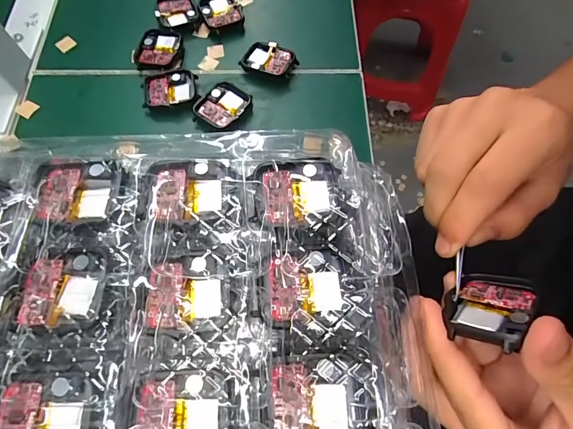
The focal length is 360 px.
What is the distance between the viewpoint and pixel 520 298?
0.575 ft

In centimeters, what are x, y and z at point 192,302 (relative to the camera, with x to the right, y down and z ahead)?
(-4.4, 4.1, 16.6)

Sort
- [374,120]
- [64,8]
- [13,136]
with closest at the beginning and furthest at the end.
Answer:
1. [13,136]
2. [64,8]
3. [374,120]

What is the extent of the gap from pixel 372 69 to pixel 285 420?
135.4cm

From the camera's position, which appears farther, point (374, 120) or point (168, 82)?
point (374, 120)

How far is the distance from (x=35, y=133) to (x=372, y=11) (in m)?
0.89

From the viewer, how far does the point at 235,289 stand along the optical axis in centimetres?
16.9

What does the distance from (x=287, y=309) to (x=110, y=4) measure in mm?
366

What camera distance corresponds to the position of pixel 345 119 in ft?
0.96

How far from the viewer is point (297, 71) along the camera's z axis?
0.33m

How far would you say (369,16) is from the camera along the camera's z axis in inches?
37.09

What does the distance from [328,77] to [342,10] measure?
0.300ft

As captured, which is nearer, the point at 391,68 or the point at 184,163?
the point at 184,163

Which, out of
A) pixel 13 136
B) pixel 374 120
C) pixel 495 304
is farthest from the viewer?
pixel 374 120

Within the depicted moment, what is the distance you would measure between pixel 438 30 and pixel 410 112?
29.2 centimetres

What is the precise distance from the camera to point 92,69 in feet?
1.05

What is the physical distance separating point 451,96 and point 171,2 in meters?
1.14

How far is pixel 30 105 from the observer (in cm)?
30.1

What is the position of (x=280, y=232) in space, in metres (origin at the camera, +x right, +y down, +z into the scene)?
(-0.003, 0.009, 0.175)

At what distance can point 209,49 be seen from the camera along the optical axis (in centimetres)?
33.0

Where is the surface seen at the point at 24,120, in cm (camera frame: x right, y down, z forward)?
(-22.3, -8.0, 29.8)

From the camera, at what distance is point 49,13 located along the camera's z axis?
1.112ft

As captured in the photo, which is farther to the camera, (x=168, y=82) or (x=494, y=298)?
(x=168, y=82)
